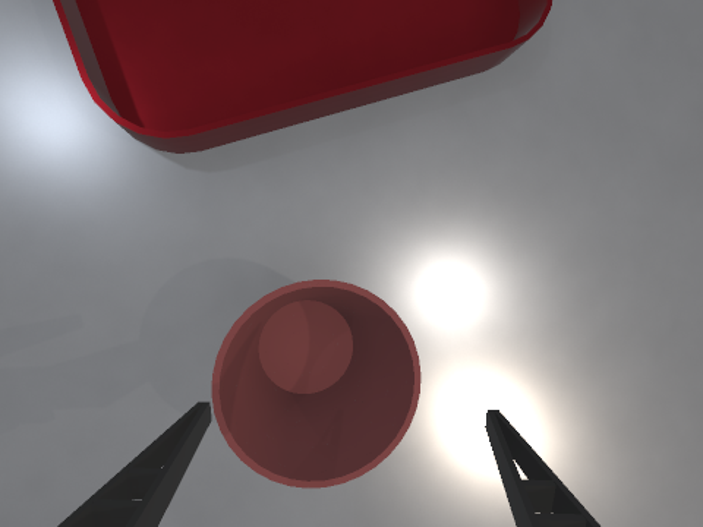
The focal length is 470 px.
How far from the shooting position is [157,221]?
269 millimetres

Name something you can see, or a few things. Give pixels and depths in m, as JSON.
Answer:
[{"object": "cup", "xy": [315, 384], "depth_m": 0.281}]

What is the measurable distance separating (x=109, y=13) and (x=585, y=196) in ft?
1.011

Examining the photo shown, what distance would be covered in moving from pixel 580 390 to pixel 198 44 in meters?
0.323

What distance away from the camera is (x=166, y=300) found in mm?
271

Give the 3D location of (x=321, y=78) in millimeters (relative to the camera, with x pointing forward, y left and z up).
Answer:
(280, 17, 110)

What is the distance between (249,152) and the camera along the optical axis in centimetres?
27.7

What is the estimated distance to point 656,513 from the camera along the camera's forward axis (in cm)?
32.6

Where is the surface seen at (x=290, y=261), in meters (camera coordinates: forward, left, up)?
(0.282, 0.036, 0.001)

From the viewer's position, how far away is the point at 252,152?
0.277 metres

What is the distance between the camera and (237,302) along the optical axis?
277 millimetres

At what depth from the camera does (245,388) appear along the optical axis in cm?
23.2

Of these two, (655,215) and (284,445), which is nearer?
(284,445)

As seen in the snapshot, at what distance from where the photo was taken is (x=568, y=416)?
12.34 inches

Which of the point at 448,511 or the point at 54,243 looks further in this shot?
the point at 448,511

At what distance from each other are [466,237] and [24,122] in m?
0.259

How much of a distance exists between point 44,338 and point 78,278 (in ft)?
0.120

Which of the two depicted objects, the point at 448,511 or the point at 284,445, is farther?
the point at 448,511
